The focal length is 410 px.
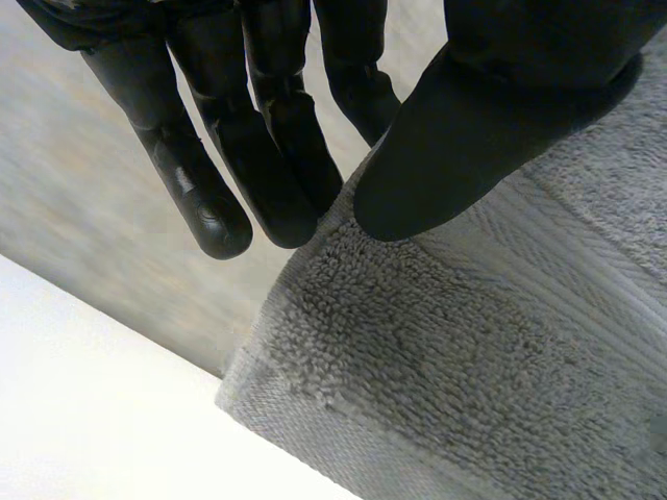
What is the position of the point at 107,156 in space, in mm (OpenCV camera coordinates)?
(-342, -146, 614)

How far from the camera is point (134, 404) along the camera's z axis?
52.3cm

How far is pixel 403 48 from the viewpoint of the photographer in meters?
0.70

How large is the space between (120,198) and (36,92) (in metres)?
0.18

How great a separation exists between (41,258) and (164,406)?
0.995ft

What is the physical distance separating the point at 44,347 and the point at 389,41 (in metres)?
0.69

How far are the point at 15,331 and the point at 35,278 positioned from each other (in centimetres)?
13.3

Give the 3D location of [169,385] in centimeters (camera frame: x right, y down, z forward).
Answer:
(-24.6, 19.7, 60.5)

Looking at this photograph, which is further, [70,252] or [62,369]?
[70,252]

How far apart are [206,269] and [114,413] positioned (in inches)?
10.62

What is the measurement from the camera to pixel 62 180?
1.981ft

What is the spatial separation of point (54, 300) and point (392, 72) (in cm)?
65.1

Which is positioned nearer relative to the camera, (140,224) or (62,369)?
(62,369)

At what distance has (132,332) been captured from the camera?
2.170 ft

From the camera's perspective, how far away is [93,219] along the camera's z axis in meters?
0.63

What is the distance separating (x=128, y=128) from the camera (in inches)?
24.15

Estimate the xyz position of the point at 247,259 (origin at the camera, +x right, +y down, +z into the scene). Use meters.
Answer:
(-0.151, 0.011, 0.712)

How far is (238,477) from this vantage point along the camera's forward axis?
52.3 centimetres

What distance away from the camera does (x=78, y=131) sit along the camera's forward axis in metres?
0.59

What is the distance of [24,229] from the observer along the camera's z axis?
0.60 metres
